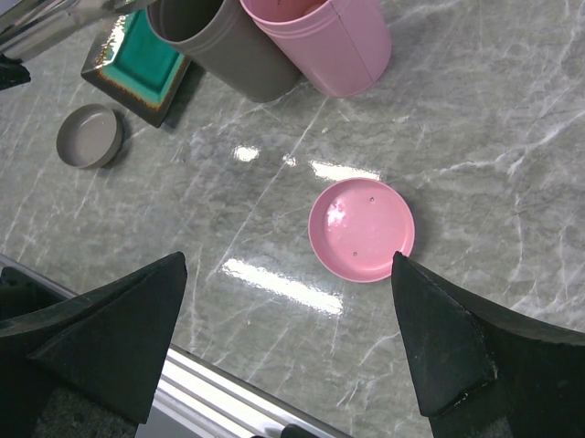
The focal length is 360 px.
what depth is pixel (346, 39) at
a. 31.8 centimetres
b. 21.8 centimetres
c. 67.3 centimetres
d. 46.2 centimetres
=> a
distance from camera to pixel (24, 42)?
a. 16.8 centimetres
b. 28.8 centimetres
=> b
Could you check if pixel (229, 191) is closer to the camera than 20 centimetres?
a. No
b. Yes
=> a
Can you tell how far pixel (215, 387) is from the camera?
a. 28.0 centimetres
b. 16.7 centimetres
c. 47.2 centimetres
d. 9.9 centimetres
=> c
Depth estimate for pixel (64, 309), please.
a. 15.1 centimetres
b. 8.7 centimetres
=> b
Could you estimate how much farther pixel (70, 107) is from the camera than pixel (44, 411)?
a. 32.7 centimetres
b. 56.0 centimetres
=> b
